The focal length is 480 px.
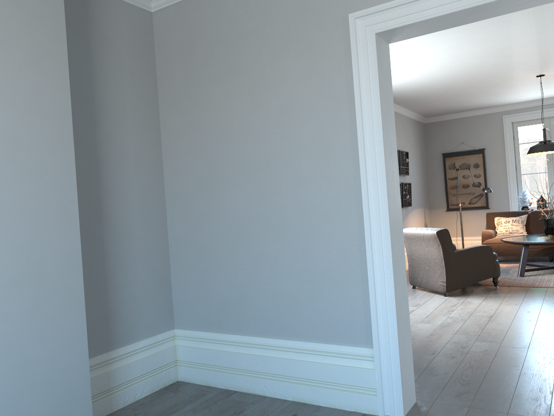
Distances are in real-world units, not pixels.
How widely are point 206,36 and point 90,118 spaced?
94 cm

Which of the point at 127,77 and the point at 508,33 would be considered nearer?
the point at 127,77

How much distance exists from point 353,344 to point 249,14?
210cm

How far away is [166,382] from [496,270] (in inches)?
166

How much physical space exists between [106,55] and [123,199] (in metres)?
0.94

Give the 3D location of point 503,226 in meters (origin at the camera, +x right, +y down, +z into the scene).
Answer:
(3.83, 0.36, 8.11)

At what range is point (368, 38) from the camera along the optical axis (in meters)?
2.60

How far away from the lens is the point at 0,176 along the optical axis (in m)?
2.22

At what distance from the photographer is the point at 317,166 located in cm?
281

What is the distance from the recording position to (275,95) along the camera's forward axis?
9.68 feet

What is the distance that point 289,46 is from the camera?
2885 mm

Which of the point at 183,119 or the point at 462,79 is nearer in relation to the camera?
the point at 183,119

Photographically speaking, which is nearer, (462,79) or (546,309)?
(546,309)

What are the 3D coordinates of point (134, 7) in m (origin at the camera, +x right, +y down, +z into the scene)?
(-0.99, -1.38, 3.35)

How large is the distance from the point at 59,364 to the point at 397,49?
4.29 meters

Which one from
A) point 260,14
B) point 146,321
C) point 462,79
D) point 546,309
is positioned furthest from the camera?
point 462,79

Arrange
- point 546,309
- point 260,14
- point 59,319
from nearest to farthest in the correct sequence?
point 59,319 < point 260,14 < point 546,309

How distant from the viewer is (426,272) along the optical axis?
5.90 metres

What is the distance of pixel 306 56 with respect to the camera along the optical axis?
111 inches

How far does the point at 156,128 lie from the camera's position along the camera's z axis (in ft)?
11.3

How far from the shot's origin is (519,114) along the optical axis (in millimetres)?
8652

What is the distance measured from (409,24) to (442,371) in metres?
2.21

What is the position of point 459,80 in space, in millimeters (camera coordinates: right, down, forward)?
(2511, -1707, 6618)
